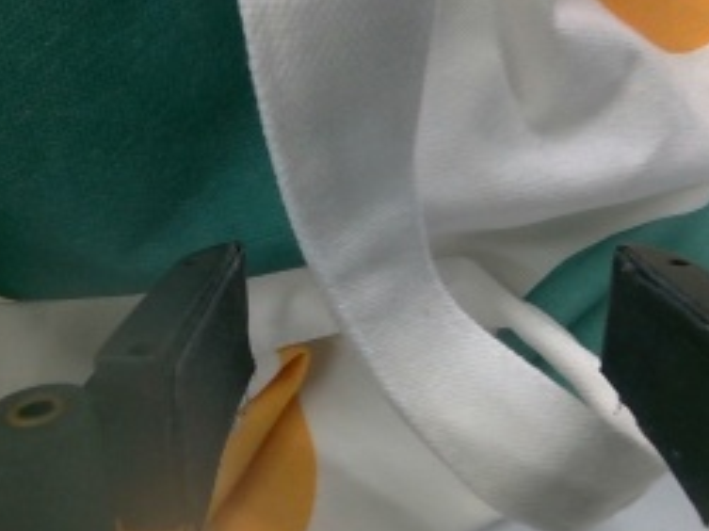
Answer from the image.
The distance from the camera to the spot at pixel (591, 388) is 174 mm.
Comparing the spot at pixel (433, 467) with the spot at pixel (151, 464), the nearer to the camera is the spot at pixel (151, 464).
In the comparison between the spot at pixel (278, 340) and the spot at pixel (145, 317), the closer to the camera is the spot at pixel (145, 317).
